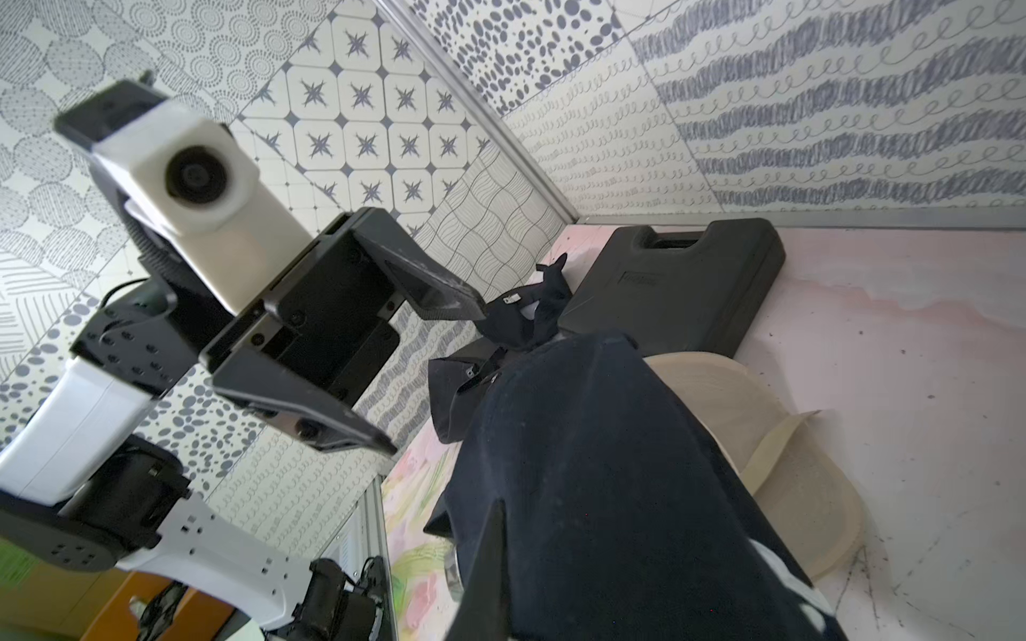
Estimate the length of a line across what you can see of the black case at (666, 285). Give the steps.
Physical size ≈ 23.1 cm
Opposite edges: (581, 285), (769, 287)
Size in the image = √((769 - 581)² + (287 - 285)²) = 188 px
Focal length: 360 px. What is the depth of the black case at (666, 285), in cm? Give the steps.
Depth = focal length × physical size / size in the image = 360 × 23.1 / 188 = 44.2 cm
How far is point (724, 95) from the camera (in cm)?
39.4
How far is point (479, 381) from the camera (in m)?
0.584
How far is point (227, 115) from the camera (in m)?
0.598
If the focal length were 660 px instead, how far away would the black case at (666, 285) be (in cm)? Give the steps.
Depth = focal length × physical size / size in the image = 660 × 23.1 / 188 = 81.1 cm
